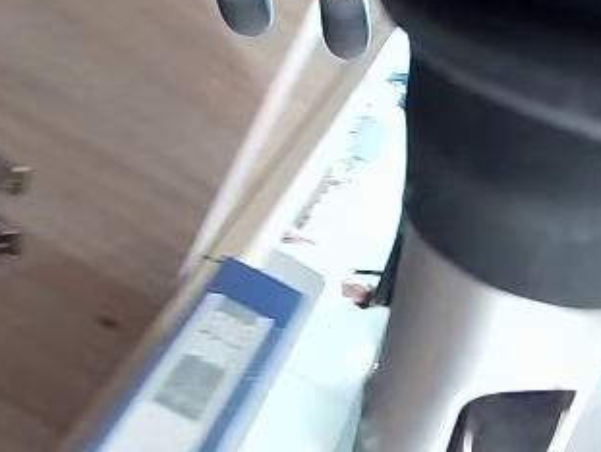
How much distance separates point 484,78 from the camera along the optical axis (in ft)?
0.193

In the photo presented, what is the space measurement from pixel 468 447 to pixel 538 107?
0.114 m

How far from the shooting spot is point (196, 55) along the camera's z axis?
0.224 metres

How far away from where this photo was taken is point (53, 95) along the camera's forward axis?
0.267m

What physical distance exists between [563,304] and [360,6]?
0.404ft

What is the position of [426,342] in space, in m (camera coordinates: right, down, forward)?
(0.023, 0.021, 0.107)

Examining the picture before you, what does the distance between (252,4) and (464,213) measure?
0.445ft

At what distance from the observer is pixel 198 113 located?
0.242m

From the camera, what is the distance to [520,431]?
141 millimetres

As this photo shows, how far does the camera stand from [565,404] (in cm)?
12.1

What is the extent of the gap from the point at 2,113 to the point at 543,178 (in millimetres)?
275

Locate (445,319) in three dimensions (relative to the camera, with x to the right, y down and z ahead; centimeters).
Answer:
(2.5, 1.6, 10.0)

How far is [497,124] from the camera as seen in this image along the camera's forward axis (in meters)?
0.065

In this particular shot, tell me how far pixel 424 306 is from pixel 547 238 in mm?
30

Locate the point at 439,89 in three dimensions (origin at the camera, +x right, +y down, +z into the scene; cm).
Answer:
(1.7, -1.7, 6.9)

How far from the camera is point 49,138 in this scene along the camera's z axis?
0.286 meters

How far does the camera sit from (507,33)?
2.10 inches

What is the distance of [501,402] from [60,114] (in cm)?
22.7
